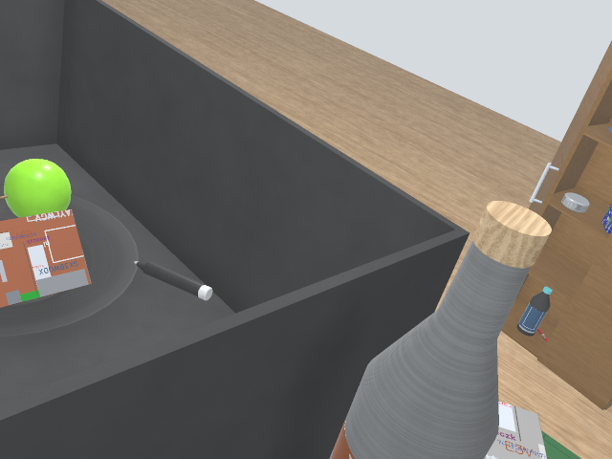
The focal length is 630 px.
**Calculate the distance from the marker seen at (175, 279) to point (5, 388). Answer in a sentence.**
The marker seen at (175, 279) and point (5, 388) sit about 18.3 cm from each other.

**Calculate the distance from point (515, 315) to the bottle seen at (448, 355). Answer in a sentence.**
Point (515, 315) and the bottle seen at (448, 355) sit about 228.7 cm from each other.

**Calculate the distance from point (199, 366) to point (93, 427). Answer in a sentence.**
Point (199, 366) and point (93, 427) sit about 5.3 cm from each other.

**Calculate the distance from point (168, 123) to point (594, 413). Answer in a sentence.**
Point (168, 123) and point (594, 413) sit about 191.5 cm from each other.

**which one closer to camera, point (199, 366) or the marker seen at (175, 279)? Answer in a sentence.**
Of point (199, 366) and the marker seen at (175, 279), the shallower in depth is point (199, 366).

**Out of the bottle seen at (448, 355) and point (594, 413), which one is the farther away? Answer in a sentence.**
Between the bottle seen at (448, 355) and point (594, 413), the one lying at greater depth is point (594, 413).

**what is distance of point (515, 315) to the camera
Answer in a sentence.**
Point (515, 315) has a depth from the camera of 244.4 cm.

